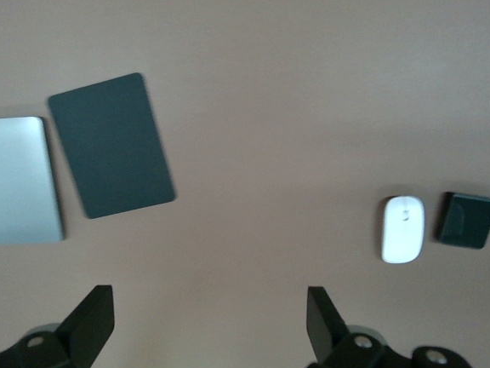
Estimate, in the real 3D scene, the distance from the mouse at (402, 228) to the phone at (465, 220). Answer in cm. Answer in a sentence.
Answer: Between the mouse at (402, 228) and the phone at (465, 220), the distance is 10 cm.
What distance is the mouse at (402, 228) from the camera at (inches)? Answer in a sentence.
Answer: The mouse at (402, 228) appears at a camera distance of 20 in.
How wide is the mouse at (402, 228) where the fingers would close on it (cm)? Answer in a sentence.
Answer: The mouse at (402, 228) measures 6 cm across.
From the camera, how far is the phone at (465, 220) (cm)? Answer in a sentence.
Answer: The distance from the camera to the phone at (465, 220) is 51 cm.
